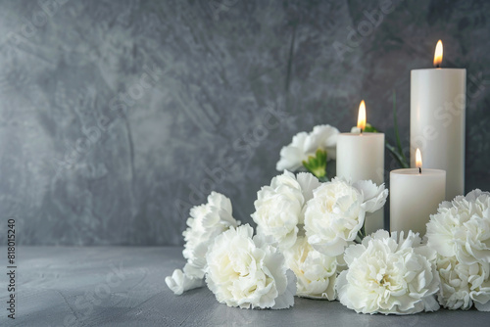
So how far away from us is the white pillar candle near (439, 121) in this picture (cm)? 97.2 cm
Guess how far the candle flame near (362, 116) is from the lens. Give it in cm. 101.3 cm
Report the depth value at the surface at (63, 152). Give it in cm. 123.7 cm
